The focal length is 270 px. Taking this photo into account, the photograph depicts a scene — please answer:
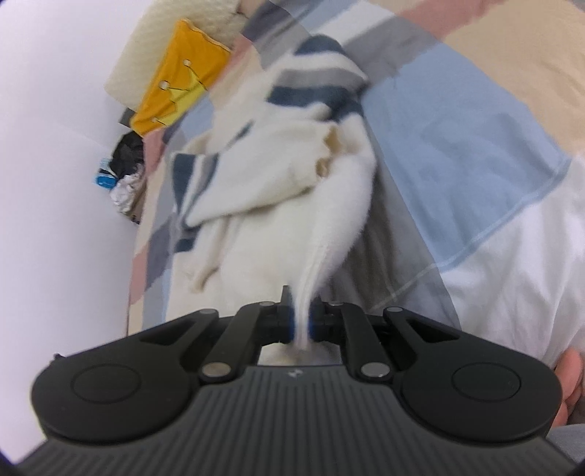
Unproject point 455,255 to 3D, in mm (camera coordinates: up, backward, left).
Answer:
(-23, -190, -127)

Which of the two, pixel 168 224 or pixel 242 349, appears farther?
pixel 168 224

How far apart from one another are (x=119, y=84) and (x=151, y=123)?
0.350 m

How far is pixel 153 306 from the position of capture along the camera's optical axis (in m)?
0.596

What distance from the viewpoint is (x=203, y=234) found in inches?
17.15

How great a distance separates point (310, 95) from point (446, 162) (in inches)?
8.74

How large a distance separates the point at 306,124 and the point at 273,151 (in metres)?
0.054

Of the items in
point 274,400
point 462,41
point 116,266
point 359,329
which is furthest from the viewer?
point 116,266

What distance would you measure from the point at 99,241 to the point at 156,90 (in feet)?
2.961

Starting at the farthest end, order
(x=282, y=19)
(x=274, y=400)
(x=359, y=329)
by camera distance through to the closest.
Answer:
(x=282, y=19) > (x=359, y=329) > (x=274, y=400)

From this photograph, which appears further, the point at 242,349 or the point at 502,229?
the point at 502,229

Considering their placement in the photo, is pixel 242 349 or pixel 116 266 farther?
pixel 116 266

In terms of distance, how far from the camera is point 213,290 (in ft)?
1.241

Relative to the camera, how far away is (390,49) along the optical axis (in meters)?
0.340

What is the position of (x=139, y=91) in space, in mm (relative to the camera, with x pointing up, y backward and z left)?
(717, -1133, 844)

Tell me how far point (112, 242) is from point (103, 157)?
2.047 feet

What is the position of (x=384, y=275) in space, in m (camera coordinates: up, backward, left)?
(-0.043, -0.228, -0.077)

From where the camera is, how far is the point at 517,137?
0.559 ft

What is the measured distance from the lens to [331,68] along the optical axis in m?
0.335

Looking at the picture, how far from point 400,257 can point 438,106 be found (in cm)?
17.3

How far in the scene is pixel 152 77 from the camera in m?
1.086

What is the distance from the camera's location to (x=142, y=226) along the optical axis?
93.2 centimetres

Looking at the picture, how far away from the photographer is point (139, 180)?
133.3cm
